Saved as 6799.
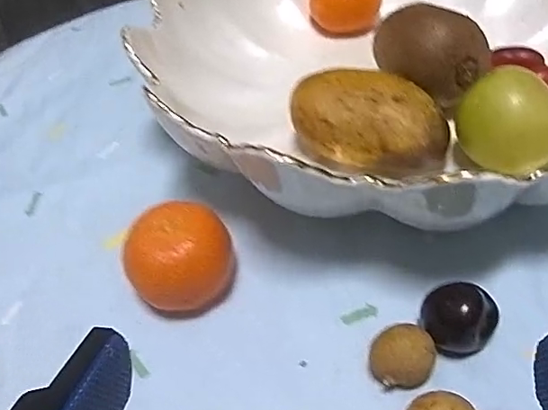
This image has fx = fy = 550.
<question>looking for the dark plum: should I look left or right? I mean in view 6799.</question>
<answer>right</answer>
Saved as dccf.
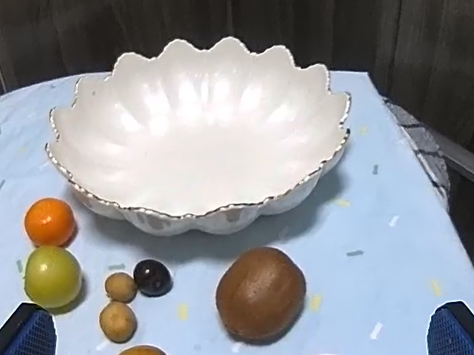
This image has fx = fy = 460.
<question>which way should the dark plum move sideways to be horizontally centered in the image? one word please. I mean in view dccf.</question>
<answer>right</answer>
